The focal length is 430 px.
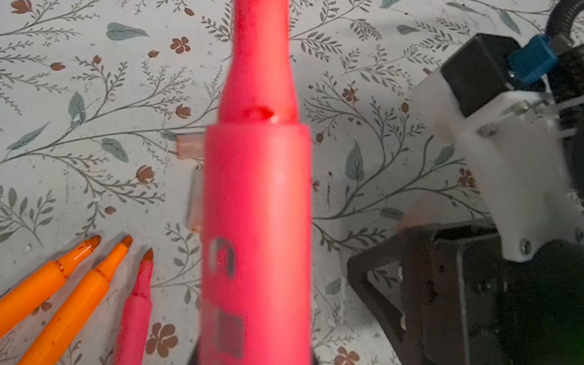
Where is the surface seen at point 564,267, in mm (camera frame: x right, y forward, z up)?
(101, 180, -28)

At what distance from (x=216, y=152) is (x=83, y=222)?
232 mm

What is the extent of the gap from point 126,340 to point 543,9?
0.500 meters

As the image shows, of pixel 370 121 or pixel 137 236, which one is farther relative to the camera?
pixel 370 121

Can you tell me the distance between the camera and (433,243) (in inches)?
7.93

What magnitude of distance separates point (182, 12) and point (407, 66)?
0.201 m

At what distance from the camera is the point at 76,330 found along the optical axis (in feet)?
0.741

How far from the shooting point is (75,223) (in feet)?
0.831

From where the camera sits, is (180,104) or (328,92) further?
(328,92)

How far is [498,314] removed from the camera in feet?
0.629

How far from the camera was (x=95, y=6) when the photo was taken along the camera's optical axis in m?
0.322

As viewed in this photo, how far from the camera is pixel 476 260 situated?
7.24 inches

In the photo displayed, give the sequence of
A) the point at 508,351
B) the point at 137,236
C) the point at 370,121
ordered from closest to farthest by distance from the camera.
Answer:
the point at 508,351, the point at 137,236, the point at 370,121

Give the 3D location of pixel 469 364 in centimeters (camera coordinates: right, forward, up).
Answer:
(6.5, 18.2, -6.2)

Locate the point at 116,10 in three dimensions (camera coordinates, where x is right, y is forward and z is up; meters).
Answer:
(-0.144, 0.325, 0.131)

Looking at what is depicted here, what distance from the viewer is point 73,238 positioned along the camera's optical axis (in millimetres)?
250

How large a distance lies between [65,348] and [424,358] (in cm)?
17.2

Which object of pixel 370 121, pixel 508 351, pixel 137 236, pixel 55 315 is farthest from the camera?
pixel 370 121

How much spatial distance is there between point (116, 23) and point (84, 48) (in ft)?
0.112

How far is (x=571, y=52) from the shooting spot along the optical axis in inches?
7.24

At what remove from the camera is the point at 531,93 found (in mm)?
197

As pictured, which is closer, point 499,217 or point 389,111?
point 499,217

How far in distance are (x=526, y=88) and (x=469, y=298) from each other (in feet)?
0.292
